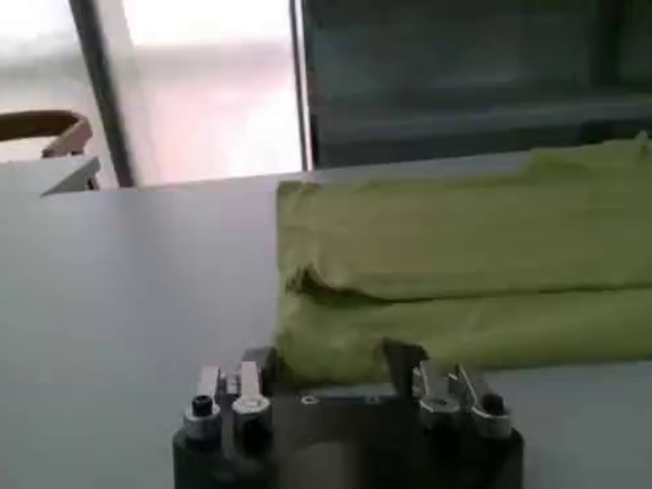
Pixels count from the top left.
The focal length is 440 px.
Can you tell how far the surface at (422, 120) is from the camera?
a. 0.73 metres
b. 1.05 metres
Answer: b. 1.05 metres
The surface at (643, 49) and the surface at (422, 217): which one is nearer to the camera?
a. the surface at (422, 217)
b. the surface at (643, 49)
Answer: a. the surface at (422, 217)
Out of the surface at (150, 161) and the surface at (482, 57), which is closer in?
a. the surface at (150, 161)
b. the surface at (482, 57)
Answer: b. the surface at (482, 57)
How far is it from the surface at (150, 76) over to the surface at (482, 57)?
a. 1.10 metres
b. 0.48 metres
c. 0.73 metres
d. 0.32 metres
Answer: a. 1.10 metres
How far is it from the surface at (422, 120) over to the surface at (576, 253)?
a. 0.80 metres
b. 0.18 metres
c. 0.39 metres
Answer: a. 0.80 metres
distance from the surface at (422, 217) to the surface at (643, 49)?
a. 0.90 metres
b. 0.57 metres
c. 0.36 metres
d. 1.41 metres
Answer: d. 1.41 metres
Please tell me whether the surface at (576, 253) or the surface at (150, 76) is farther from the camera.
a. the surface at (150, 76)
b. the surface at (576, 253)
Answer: a. the surface at (150, 76)
